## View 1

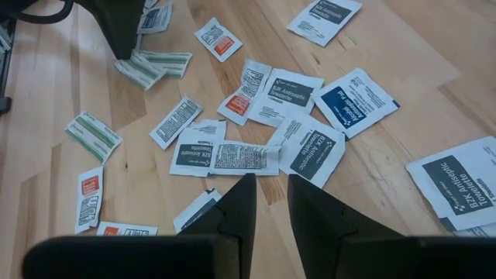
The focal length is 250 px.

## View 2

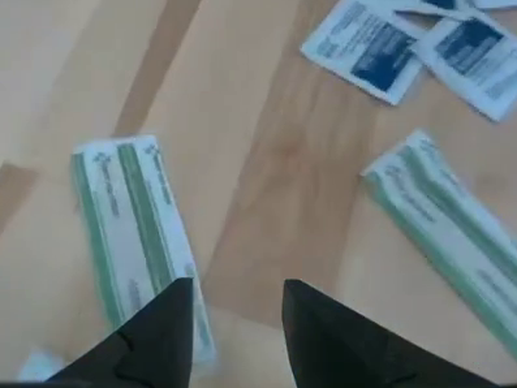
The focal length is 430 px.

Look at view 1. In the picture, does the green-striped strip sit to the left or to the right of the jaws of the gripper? Left
